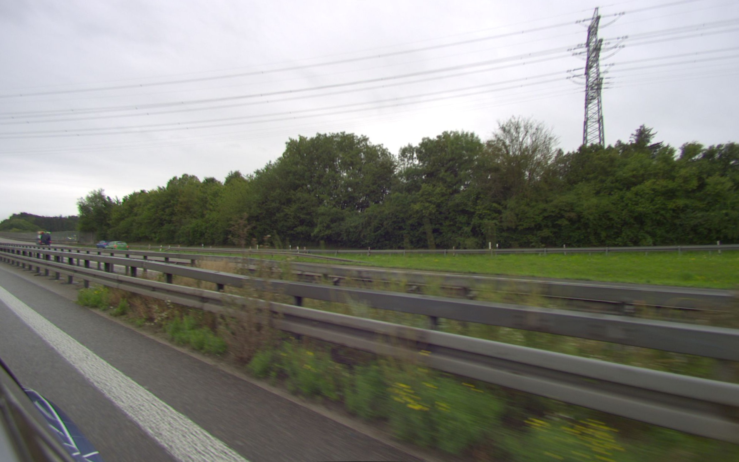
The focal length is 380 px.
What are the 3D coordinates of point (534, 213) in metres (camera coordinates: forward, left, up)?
(38.97, -17.31, 1.55)

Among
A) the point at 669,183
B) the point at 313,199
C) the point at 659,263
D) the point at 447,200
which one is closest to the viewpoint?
the point at 659,263

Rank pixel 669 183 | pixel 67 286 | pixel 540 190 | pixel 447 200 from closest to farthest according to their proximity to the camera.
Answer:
pixel 67 286
pixel 669 183
pixel 540 190
pixel 447 200

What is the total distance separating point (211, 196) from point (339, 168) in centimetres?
3013

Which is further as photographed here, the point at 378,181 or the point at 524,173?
the point at 378,181

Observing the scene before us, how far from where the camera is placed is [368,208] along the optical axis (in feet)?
181

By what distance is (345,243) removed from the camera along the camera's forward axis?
52.9 m

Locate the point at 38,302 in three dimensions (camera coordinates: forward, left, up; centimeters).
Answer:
(916, 776, -168)

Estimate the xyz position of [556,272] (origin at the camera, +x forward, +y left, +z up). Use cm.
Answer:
(2388, -1199, -256)

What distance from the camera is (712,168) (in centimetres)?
3382

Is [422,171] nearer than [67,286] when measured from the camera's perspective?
No

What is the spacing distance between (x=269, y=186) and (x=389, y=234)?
21.8 metres

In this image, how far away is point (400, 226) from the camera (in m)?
47.2

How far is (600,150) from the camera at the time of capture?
4104cm

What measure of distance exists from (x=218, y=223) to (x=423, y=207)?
4213cm

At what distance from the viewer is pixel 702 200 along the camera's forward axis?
33.0 meters

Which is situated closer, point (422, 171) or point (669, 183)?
point (669, 183)

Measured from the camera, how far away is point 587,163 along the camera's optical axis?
41107mm

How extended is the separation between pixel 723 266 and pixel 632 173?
17.5 m

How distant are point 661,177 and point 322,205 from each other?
3911 cm

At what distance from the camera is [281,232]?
60.7 meters

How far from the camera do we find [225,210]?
65.5 m

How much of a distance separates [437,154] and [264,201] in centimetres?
2663
